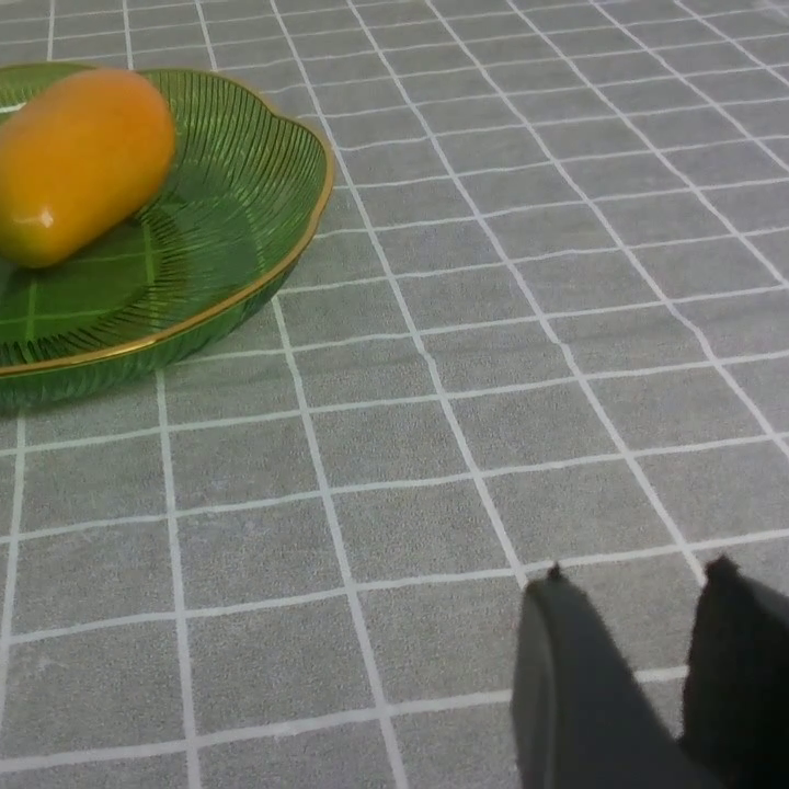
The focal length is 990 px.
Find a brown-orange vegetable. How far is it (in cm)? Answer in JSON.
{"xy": [69, 168], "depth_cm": 38.6}
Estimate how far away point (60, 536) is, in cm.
30.2
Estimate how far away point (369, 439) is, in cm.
32.7
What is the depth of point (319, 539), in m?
0.294
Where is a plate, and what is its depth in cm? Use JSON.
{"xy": [45, 335], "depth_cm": 38.0}
